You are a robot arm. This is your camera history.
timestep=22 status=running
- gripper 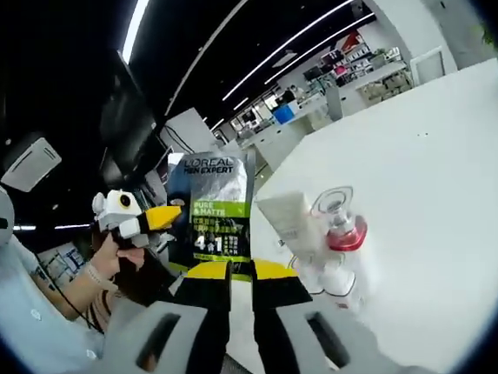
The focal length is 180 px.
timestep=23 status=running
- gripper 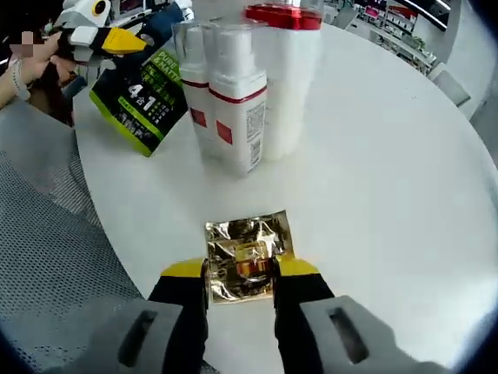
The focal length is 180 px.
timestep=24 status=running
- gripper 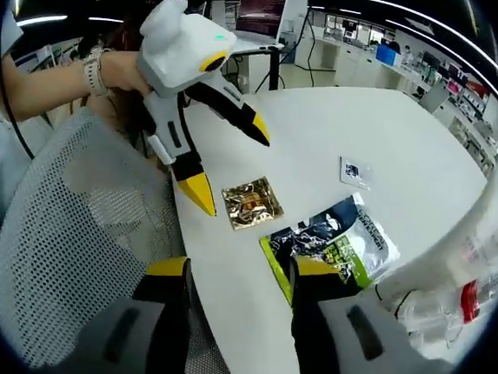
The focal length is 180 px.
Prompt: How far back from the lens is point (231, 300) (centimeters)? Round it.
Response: Around 16 cm.

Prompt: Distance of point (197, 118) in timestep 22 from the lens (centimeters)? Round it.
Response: Around 458 cm.

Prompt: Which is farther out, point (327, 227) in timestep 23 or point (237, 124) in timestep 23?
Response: Point (327, 227) in timestep 23.

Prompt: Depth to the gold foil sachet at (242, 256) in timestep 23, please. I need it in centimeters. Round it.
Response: Around 12 cm.

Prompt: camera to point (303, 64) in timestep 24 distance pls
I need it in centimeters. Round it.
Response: Around 280 cm.

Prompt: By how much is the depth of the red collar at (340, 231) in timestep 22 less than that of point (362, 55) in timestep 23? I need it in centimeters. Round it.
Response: 22 cm.

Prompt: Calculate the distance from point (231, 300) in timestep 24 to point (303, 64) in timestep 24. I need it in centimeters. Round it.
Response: Around 373 cm.

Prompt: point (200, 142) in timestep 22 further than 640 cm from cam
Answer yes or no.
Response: No.

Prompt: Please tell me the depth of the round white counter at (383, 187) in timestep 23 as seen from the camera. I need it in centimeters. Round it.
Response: Around 15 cm.

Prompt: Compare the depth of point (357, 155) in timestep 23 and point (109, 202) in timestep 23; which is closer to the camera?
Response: Point (109, 202) in timestep 23.

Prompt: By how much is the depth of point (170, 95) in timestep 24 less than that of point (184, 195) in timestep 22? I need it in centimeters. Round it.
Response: 8 cm.

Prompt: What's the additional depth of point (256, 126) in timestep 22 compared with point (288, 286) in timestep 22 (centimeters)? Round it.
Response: Around 506 cm.

